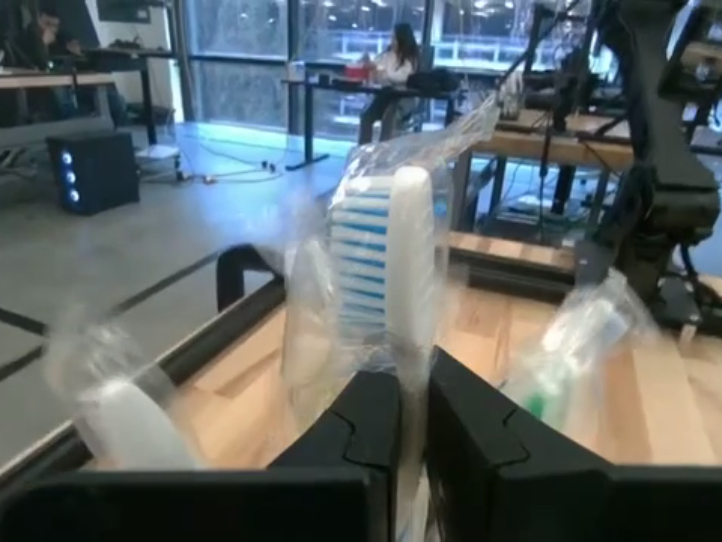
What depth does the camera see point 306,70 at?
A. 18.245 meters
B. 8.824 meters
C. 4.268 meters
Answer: C.
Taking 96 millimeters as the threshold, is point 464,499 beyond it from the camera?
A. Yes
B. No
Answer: B.
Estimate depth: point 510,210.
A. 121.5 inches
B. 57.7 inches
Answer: A.
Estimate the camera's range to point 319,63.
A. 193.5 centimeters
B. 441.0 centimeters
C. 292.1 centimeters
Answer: B.
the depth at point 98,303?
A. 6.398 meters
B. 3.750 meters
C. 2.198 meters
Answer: C.
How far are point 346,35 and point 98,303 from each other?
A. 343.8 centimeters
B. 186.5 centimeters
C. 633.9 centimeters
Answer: A.
